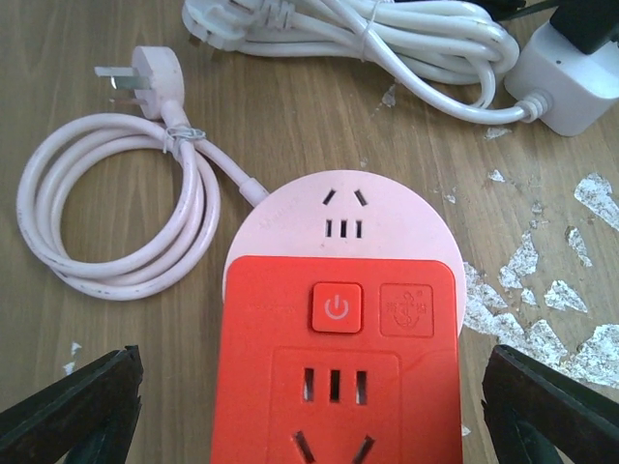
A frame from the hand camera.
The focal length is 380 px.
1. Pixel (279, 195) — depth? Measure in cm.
Roughly 16.8 centimeters from the viewpoint.
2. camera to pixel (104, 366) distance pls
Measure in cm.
Roughly 8.1 centimeters.
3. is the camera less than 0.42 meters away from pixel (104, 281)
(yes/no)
Yes.
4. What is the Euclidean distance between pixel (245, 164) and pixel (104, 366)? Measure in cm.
About 14.3 centimeters, straight-line.
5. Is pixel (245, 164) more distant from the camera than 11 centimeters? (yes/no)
Yes.
